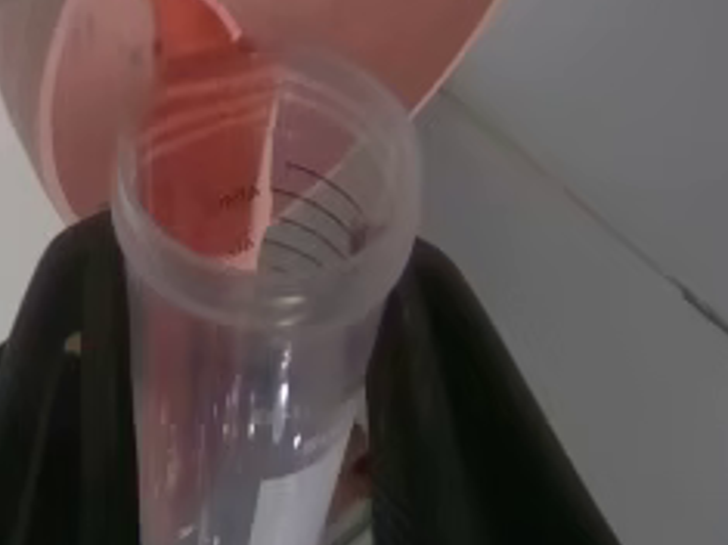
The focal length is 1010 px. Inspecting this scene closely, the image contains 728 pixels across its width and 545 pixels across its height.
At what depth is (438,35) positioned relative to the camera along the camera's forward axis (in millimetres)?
295

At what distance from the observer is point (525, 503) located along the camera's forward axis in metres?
0.089

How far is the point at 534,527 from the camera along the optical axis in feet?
0.286

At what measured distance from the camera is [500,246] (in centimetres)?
49.8

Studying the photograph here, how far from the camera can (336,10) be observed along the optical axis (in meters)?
0.298

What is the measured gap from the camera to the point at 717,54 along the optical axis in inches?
13.54

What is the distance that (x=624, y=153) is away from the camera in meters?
0.401

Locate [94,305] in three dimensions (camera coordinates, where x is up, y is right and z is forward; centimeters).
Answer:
(-0.4, -3.0, 11.0)

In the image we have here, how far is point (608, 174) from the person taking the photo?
413mm

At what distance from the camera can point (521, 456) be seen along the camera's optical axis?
9.4cm

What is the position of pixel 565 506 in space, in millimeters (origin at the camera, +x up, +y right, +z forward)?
(-20, 16, 89)

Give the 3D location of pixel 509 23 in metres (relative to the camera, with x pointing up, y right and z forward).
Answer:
(0.095, 0.053, 0.407)
